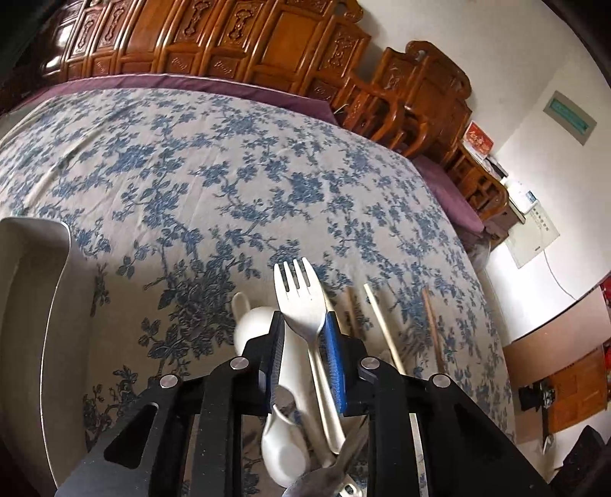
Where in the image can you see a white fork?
(299, 296)

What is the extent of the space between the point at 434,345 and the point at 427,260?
0.443 ft

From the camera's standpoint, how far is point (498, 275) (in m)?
1.283

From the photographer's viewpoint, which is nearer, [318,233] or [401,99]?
[318,233]

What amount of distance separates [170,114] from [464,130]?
1.594 m

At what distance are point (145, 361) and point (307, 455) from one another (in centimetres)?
12.5

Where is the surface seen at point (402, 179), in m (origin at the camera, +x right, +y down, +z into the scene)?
(0.210, -0.174, 0.458)

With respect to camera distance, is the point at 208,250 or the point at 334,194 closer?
the point at 208,250

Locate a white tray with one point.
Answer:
(34, 306)

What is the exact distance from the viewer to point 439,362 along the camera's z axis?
0.219 meters

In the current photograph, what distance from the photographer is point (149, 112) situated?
272 mm

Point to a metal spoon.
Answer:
(324,484)

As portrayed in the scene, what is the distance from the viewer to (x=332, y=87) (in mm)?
894

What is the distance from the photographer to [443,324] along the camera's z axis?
0.840ft

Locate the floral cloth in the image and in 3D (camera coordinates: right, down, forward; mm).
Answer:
[229, 184], at (-85, -85, 244)

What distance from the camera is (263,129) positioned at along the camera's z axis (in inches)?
13.76

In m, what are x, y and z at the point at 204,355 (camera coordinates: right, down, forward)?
(-0.070, 0.066, 0.143)

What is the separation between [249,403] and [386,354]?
0.170 meters

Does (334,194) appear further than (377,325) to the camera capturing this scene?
Yes

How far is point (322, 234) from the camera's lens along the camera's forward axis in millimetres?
257

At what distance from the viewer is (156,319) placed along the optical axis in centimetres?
14.1
